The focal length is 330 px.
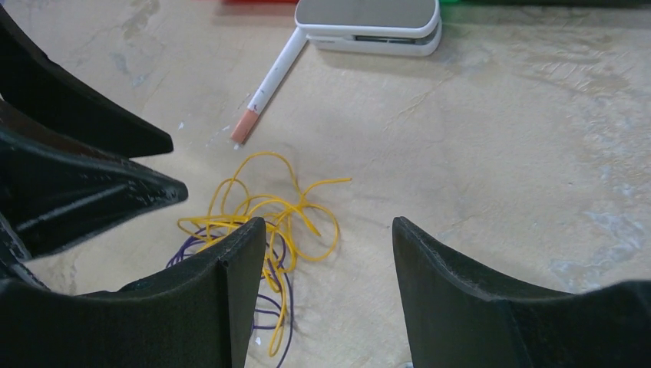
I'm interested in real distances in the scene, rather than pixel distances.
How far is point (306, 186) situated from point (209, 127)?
118 millimetres

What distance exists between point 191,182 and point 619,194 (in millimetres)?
323

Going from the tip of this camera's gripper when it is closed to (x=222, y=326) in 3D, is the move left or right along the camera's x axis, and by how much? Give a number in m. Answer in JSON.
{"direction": "left", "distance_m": 0.028}

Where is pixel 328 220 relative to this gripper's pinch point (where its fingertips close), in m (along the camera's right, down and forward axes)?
(-0.001, 0.009, 0.109)

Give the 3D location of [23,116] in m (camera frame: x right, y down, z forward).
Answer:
(-0.129, -0.030, 0.138)

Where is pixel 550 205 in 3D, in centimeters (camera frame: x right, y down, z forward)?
(13.7, 1.0, 20.8)

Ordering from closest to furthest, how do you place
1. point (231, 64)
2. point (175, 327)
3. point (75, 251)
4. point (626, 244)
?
point (175, 327), point (626, 244), point (231, 64), point (75, 251)

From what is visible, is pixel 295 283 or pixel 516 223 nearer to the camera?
pixel 516 223

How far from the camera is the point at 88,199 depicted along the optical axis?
0.17m

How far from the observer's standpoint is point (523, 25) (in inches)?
8.92

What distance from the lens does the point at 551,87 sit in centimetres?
21.6

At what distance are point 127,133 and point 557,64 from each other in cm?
28.5

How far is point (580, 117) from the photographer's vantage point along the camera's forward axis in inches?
8.18

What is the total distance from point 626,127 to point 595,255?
0.08 meters

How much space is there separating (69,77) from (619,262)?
33.4 centimetres

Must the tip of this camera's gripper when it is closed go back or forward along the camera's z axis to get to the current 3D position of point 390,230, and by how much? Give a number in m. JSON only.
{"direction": "forward", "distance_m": 0.091}

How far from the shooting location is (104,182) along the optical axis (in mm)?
167

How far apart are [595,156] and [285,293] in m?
0.23

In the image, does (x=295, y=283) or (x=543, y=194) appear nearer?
(x=543, y=194)

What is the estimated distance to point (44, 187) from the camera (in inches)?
6.06

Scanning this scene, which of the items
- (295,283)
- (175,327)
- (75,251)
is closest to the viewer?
(175,327)

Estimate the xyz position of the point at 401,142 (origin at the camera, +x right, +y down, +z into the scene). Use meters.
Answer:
(0.051, -0.034, 0.246)

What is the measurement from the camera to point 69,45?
40.7 cm

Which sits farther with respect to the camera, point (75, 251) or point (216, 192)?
point (75, 251)

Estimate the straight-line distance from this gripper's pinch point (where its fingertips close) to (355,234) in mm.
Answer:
103

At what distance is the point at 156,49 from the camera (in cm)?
35.2

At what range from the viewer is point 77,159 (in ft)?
0.50
